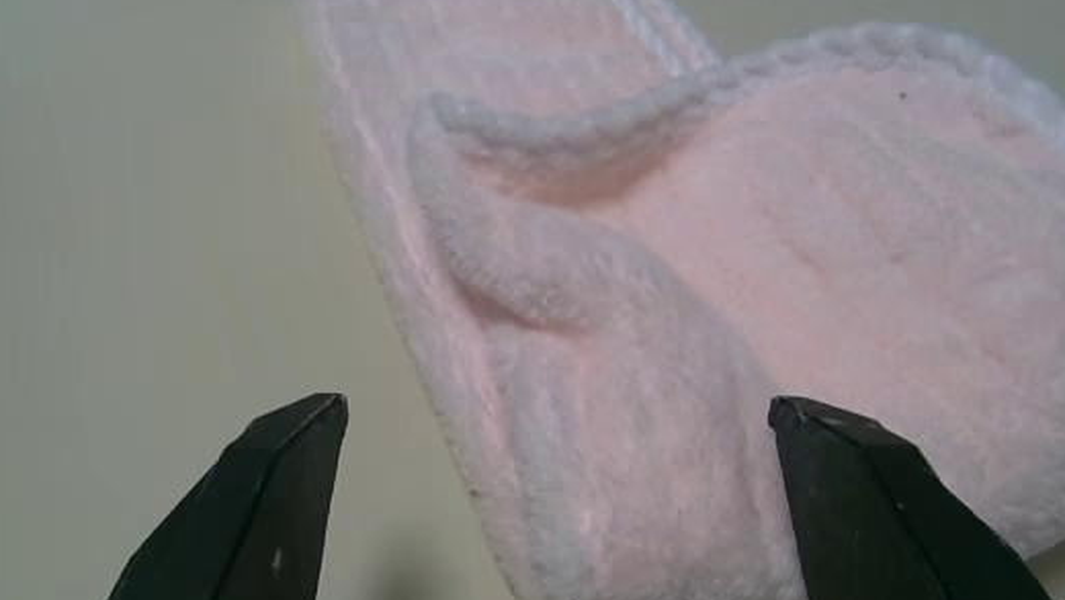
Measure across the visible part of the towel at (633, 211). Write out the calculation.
Actual size ≈ 14.2 cm
Opposite edges: (393, 304), (1015, 65)
Size in the image = √((1015 - 393)² + (304 - 65)²) = 666 px
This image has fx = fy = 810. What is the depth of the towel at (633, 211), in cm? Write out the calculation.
Depth = focal length · actual size / size in the image = 810 · 14.2 / 666 = 17.3 cm
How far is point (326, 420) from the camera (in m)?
0.116
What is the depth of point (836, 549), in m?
0.100
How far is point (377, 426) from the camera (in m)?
0.175
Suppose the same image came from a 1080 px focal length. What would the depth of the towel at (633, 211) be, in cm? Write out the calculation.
Depth = focal length · actual size / size in the image = 1080 · 14.2 / 666 = 23.0 cm
